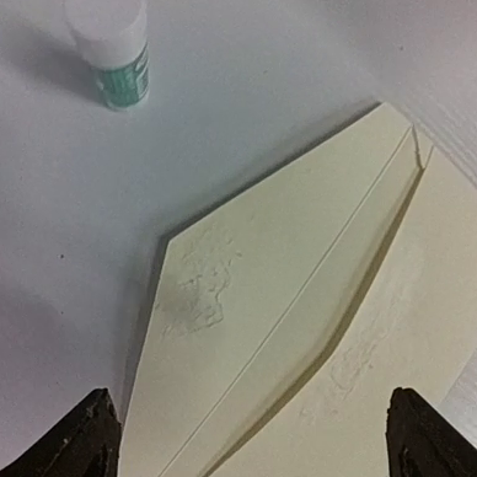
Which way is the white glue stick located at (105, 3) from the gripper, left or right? left
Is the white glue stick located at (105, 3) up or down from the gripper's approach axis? Up
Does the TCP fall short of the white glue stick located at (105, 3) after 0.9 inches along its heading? Yes
